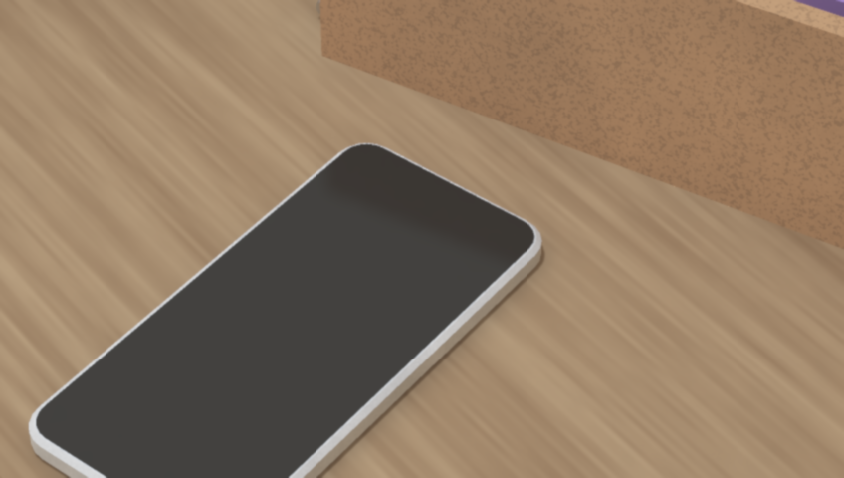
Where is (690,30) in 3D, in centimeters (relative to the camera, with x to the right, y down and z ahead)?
(7.5, -5.8, 67.1)

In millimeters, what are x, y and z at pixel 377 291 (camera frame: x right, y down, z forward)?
(-12, 15, 669)

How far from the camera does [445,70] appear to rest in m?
0.731

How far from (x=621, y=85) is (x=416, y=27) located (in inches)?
2.71

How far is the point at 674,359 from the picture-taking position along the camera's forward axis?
2.170 feet

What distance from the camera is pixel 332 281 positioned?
2.203 feet

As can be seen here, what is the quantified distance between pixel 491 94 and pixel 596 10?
0.185ft

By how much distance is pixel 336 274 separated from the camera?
67.4 cm

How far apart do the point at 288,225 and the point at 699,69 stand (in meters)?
0.125

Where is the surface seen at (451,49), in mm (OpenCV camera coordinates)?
(9, -57, 724)

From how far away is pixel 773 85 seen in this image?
66.8 centimetres

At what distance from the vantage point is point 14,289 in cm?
68.1

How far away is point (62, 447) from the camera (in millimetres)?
627

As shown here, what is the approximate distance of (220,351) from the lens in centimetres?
65.2

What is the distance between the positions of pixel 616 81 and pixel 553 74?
0.83 inches

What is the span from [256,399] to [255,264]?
0.169 ft

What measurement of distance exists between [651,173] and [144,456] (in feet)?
0.600

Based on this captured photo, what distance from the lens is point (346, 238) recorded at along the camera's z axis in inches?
26.93
